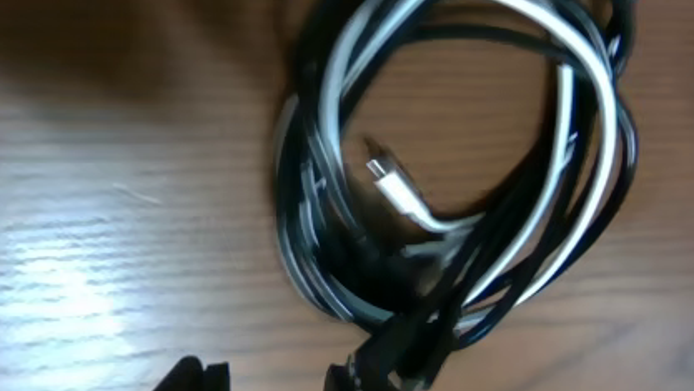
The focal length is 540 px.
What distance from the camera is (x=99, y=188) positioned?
0.13 m

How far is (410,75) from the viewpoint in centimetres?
16.1

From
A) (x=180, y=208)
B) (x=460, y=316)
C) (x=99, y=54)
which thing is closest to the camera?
(x=99, y=54)

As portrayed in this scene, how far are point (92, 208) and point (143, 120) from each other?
0.03 metres

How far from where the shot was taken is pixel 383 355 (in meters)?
0.15

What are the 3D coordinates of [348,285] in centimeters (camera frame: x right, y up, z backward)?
(0.0, -2.7, -16.5)

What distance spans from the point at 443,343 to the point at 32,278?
11.4 centimetres

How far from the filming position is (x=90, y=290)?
0.458 ft

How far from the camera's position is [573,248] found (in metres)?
0.19

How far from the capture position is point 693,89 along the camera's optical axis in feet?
0.72

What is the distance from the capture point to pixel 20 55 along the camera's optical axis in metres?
0.11

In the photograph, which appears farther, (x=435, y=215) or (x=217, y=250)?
(x=435, y=215)

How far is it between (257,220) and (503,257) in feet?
0.27

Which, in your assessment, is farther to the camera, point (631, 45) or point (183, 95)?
point (631, 45)

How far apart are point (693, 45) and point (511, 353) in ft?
0.44

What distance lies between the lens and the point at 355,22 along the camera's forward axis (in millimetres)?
134

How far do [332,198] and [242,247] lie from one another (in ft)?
0.10

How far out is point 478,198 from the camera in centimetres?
19.1

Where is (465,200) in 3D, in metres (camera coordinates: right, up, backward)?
(0.039, -0.002, -0.189)

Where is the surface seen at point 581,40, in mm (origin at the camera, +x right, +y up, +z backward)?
(63, 42, -155)

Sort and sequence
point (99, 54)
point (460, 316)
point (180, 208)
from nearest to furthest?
point (99, 54) → point (180, 208) → point (460, 316)

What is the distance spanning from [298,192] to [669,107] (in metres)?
0.15

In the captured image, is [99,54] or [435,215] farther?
[435,215]
